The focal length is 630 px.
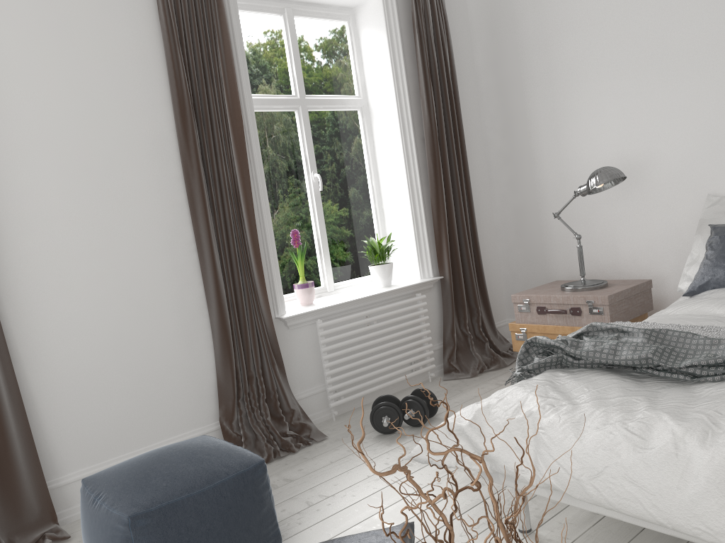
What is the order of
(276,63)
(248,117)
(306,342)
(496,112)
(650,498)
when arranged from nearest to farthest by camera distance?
(650,498), (248,117), (306,342), (276,63), (496,112)

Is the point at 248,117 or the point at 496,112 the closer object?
the point at 248,117

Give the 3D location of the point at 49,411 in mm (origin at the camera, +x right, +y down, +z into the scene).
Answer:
(-1399, 627, 2803)

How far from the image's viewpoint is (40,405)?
2.78 m

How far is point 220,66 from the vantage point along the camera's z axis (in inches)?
131

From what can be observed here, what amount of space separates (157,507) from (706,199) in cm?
322

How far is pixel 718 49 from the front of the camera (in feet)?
11.3

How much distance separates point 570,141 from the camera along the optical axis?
4.22 m

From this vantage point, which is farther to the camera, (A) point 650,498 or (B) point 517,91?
(B) point 517,91

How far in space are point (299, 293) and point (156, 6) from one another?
174cm

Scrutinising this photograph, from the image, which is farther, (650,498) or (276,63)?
(276,63)

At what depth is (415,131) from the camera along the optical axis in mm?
4297

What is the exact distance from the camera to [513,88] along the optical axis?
14.7 feet

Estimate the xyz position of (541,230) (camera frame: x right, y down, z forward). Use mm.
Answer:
(1283, -297, 4506)

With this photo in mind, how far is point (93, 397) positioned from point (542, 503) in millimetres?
2032

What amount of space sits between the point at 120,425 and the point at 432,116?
107 inches

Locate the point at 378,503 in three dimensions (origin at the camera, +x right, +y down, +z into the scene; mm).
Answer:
(66, 957, 2584)

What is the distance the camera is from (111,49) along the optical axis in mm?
3009

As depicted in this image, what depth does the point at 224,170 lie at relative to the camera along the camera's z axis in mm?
3293

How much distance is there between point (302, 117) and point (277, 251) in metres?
0.89

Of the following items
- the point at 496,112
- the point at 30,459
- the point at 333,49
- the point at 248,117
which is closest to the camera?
the point at 30,459

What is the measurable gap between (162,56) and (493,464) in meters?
2.50

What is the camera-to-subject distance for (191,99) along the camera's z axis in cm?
320
